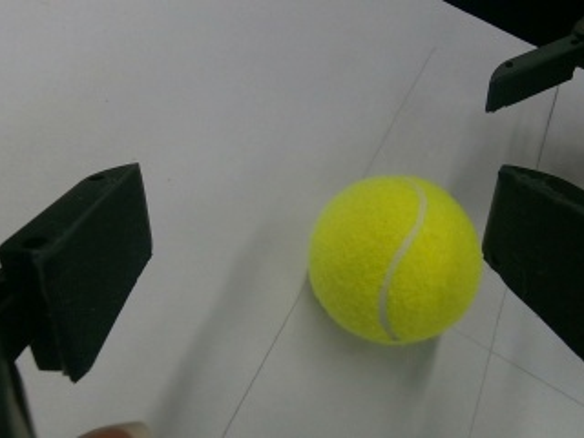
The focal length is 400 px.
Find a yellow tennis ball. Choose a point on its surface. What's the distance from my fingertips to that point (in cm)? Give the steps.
Where the fingertips would meet: pixel (309, 202), depth ≈ 10.8 cm
Yellow tennis ball: pixel (395, 260), depth ≈ 13.1 cm
Forward = object depth − fingertip depth = 13.1 − 10.8 = 2.3 cm
Right of the fingertips ≈ 2.9 cm
Down from the fingertips ≈ 1.8 cm
Distance = √(forward² + right² + down²) = √(2.3² + 2.9² + 1.8²) = 4.1 cm
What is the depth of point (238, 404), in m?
0.157
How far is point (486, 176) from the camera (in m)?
0.242
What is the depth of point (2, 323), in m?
0.060
